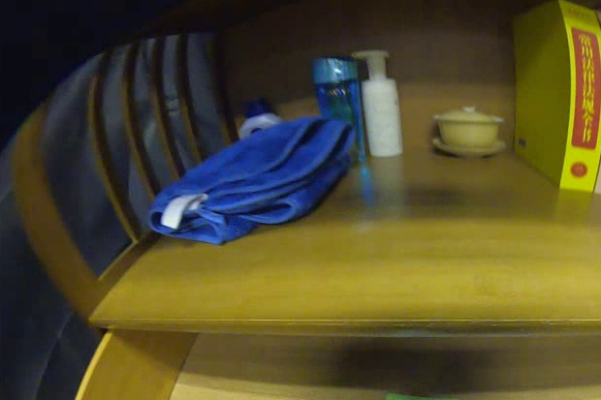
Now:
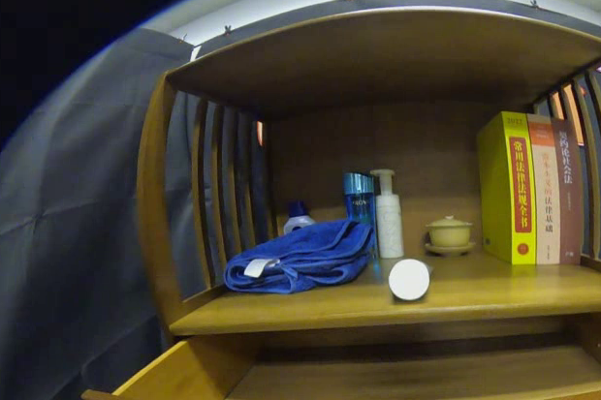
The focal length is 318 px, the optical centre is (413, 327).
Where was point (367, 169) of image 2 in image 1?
[350, 51]
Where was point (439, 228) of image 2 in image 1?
[453, 122]
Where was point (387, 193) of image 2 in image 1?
[378, 78]
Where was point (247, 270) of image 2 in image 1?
[165, 217]
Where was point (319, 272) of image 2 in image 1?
[256, 210]
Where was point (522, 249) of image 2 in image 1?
[578, 170]
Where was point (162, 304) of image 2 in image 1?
[73, 297]
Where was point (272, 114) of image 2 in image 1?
[228, 16]
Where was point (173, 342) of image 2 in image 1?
[99, 335]
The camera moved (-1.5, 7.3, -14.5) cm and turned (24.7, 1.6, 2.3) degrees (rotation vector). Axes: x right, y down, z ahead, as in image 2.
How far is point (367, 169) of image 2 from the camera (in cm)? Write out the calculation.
Match in image 1: (350, 51)
Lens distortion: too large to triangulate
Depth by eye ≈ 55.8 cm
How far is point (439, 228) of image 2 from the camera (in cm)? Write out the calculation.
Match in image 1: (453, 122)
Lens distortion: too large to triangulate
Depth by eye ≈ 52.1 cm
